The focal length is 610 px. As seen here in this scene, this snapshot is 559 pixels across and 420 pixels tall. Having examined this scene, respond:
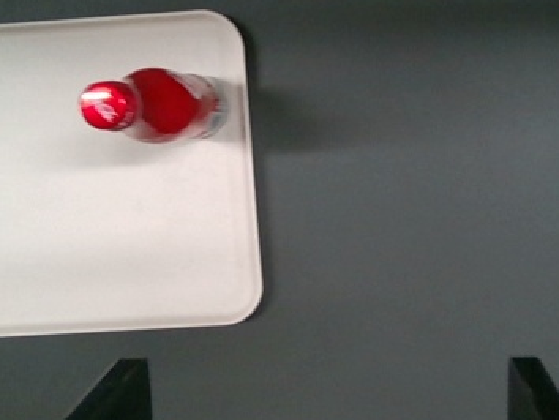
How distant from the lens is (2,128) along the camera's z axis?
550 mm

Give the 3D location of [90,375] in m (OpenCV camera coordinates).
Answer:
(-0.165, 0.145, 0.578)

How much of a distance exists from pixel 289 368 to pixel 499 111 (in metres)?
0.290

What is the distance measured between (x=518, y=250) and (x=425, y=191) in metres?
0.096

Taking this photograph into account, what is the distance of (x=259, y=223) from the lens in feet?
1.757

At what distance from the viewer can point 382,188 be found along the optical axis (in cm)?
51.6

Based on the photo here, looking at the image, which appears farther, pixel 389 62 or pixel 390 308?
pixel 390 308

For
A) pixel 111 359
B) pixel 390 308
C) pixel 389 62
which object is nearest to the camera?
pixel 389 62

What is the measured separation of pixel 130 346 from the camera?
569 mm

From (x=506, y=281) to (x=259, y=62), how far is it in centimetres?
28.4

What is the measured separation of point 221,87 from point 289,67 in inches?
2.36

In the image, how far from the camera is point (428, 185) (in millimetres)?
510

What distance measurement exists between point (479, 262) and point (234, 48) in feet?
0.913

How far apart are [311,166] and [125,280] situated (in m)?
0.191

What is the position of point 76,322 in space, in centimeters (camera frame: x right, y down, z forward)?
(-17.6, 9.8, 57.0)

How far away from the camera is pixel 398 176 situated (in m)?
0.513

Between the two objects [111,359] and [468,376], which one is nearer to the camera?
[468,376]

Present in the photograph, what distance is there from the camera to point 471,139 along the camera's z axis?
49.9 centimetres

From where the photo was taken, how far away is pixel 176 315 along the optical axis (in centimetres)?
55.7

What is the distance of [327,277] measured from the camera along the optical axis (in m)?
0.535

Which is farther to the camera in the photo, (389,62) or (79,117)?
(79,117)

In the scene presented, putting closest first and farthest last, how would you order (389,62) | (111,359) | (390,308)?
(389,62) < (390,308) < (111,359)

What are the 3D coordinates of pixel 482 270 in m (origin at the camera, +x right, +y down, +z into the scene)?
(0.176, 0.053, 0.516)
